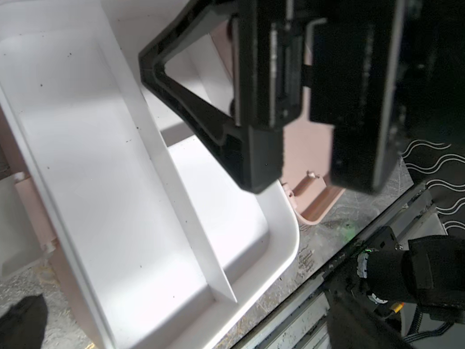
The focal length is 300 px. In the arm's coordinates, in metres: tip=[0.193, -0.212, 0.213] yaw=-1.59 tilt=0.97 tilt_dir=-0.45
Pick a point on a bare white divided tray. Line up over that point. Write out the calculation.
Bare white divided tray: at (177, 246)
Where the gripper would land: (68, 289)
Gap right in the image ~ 0.051 m
Gap up in the image ~ 0.028 m
Image right, in the arm's axes = (cos(yaw), sin(yaw)) = (cos(-1.59), sin(-1.59)) = (-0.019, -1.000)
Image up, in the arm's axes = (-sin(yaw), cos(yaw)) = (1.000, -0.019)
Move = gap right * image right + gap up * image up = 0.051 * (-0.019, -1.000) + 0.028 * (1.000, -0.019) = (0.027, -0.052) m
Target = tip + move = (0.193, -0.212) + (0.027, -0.052) = (0.220, -0.264) m
Length of the move = sqrt(0.027**2 + (-0.052)**2) = 0.059 m
Lined up to begin with (within 0.02 m)? 0.059 >= 0.02, so no
